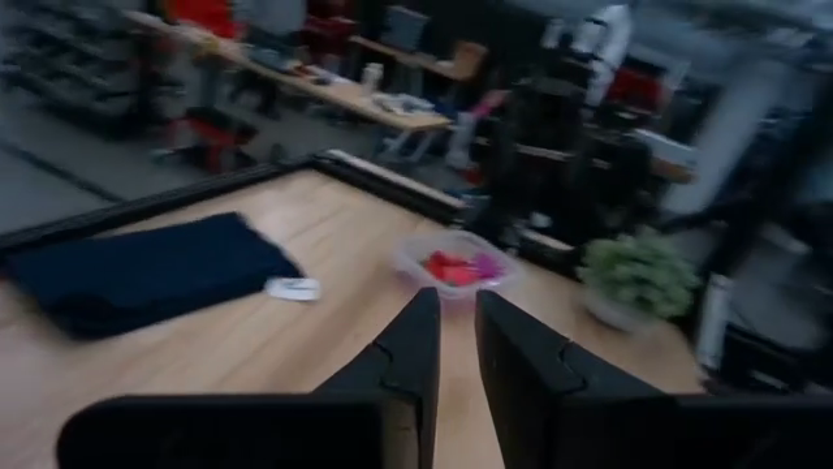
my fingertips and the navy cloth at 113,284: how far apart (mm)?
approx. 374 mm
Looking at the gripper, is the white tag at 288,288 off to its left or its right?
left
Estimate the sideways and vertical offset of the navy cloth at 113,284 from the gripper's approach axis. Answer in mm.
276 mm to the left and 106 mm down
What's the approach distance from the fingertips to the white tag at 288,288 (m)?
approx. 0.317 m
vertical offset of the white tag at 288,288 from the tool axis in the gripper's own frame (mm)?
153 mm down
